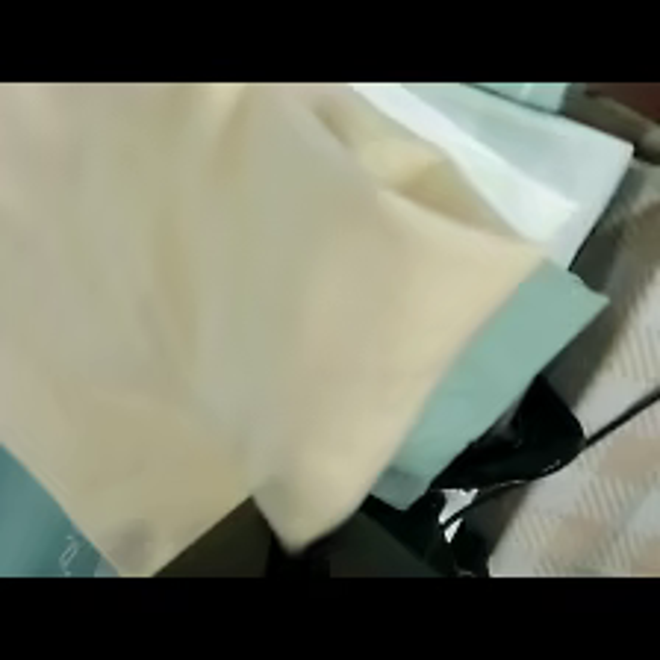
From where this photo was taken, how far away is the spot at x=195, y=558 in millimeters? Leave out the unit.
138

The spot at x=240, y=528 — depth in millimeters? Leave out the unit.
154

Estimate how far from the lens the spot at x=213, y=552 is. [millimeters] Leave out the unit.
141

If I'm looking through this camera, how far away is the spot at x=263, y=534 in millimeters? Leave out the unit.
154

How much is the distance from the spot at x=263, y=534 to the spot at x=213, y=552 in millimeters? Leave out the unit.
17

